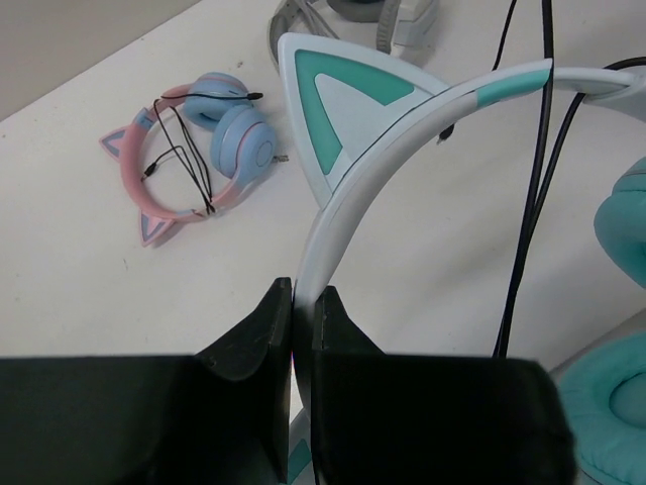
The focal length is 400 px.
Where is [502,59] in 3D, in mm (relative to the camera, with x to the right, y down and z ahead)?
(235, -246, 516)

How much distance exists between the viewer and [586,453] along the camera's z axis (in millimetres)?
150

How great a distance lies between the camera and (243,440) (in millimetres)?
58

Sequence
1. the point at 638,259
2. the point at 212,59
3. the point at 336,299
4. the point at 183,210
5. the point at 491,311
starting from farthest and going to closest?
the point at 212,59 > the point at 183,210 > the point at 491,311 > the point at 638,259 > the point at 336,299

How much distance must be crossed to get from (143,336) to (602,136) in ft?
1.979

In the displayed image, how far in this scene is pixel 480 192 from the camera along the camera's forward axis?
1.551ft

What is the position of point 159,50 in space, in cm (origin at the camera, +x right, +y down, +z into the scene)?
(-24.7, -29.6, 59.4)

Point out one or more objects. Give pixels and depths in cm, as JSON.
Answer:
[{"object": "pink headphones", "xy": [192, 152], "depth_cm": 52.6}]

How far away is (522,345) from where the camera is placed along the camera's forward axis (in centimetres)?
42.3

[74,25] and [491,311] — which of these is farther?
[74,25]

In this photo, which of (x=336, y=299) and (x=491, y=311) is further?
(x=491, y=311)

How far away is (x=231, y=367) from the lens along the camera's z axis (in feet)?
0.228

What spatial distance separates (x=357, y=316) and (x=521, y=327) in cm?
17.8

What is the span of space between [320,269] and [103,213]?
1.663 ft

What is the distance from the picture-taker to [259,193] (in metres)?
0.510

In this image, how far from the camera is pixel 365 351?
3.14 inches

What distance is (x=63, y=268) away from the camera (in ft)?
1.701

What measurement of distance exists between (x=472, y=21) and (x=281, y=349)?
0.598 m
